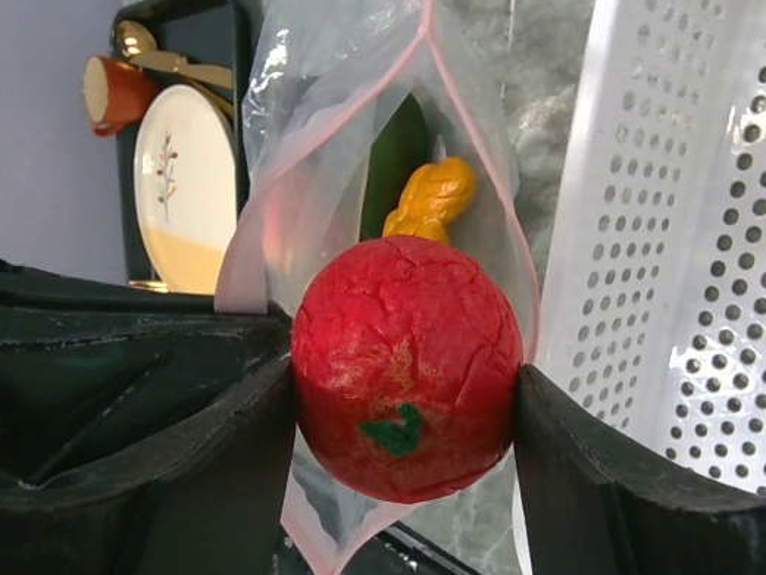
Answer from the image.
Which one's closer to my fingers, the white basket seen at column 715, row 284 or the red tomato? The red tomato
